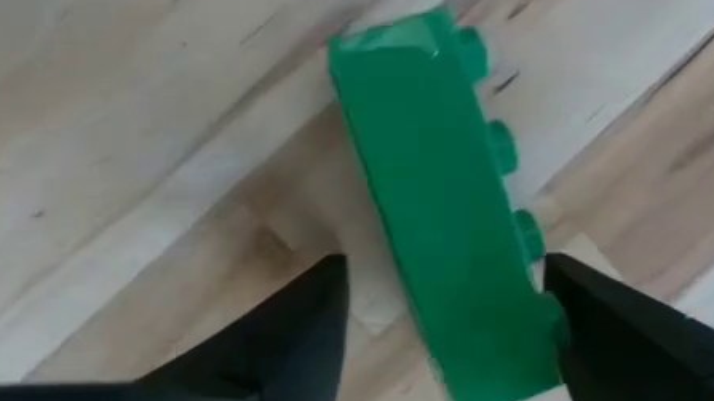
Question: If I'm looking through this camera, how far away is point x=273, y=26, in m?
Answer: About 0.104 meters

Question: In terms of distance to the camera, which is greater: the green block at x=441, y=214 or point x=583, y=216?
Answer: Point x=583, y=216

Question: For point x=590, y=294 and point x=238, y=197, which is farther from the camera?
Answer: Point x=238, y=197

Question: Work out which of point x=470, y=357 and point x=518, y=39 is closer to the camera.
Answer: Point x=470, y=357

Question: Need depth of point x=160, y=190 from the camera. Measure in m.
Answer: About 0.107 meters

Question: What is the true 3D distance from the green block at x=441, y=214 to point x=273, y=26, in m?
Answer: About 0.052 meters

